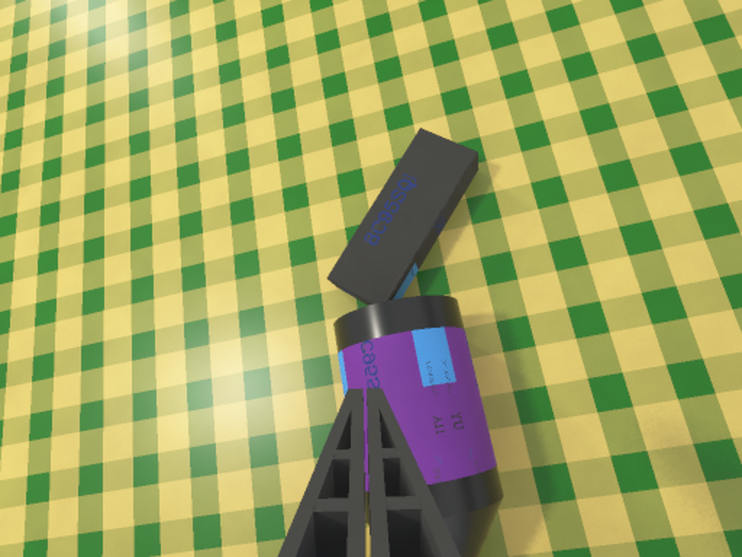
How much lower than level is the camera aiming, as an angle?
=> 70°
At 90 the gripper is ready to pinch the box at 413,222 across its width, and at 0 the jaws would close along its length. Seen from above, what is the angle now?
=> 57°
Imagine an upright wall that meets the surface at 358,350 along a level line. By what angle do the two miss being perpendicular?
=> 31°
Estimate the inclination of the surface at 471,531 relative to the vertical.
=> 38°
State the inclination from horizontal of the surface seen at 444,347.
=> 43°
